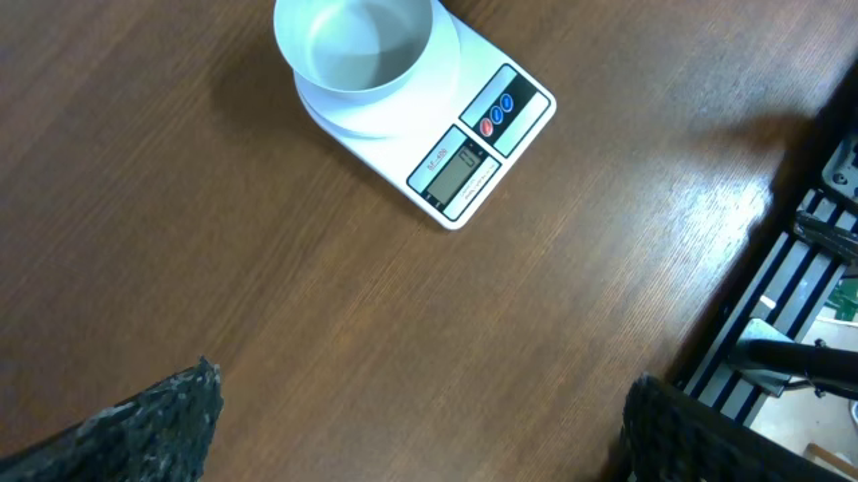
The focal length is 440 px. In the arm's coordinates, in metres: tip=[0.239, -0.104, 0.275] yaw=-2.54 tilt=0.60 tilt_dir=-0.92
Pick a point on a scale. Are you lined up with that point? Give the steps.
Scale: pixel (445, 149)
Going straight down, the gripper lands at: (436, 325)
Gap right in the picture ≈ 0.006 m
Gap up in the picture ≈ 0.152 m
Picture right, in the arm's axes = (cos(yaw), sin(yaw)) = (cos(-2.54), sin(-2.54)) = (-0.824, -0.566)
Picture up, in the arm's axes = (-sin(yaw), cos(yaw)) = (0.566, -0.824)
Move = gap right × picture right + gap up × picture up = 0.006 × (-0.824, -0.566) + 0.152 × (0.566, -0.824) = (0.081, -0.129) m
Target = tip + move = (0.239, -0.104) + (0.081, -0.129) = (0.320, -0.233) m
Length of the move = √(0.081² + (-0.129)²) = 0.152 m
Lined up (within 0.02 m)? 0.152 ≥ 0.02, so no
